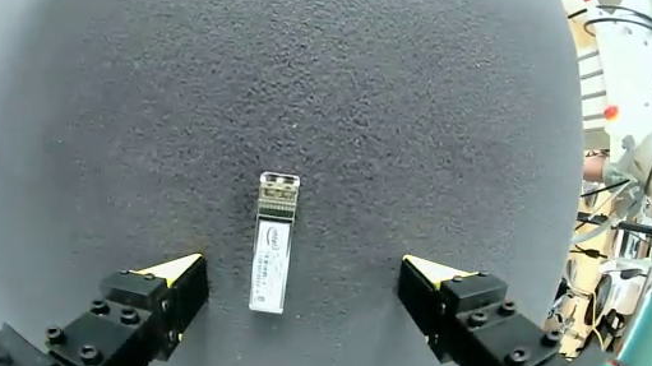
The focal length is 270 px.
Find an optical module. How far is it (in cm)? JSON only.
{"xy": [274, 260], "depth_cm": 9.4}
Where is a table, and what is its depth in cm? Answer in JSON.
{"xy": [266, 3], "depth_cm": 10.4}
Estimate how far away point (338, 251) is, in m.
0.102
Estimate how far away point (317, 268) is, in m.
0.101
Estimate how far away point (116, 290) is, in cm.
5.9
